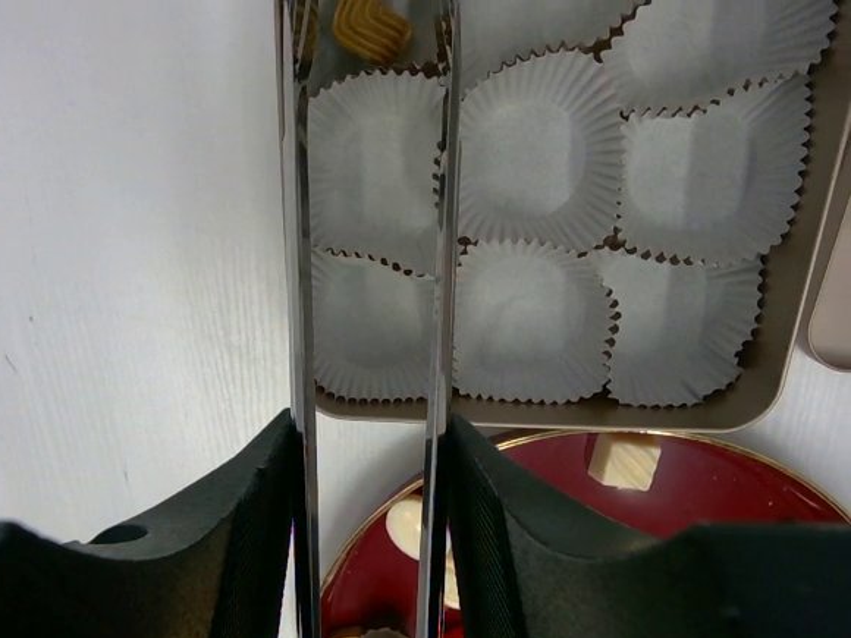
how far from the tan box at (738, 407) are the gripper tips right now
Around 16.2 cm, I'd say.
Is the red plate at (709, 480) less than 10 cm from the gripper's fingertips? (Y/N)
N.
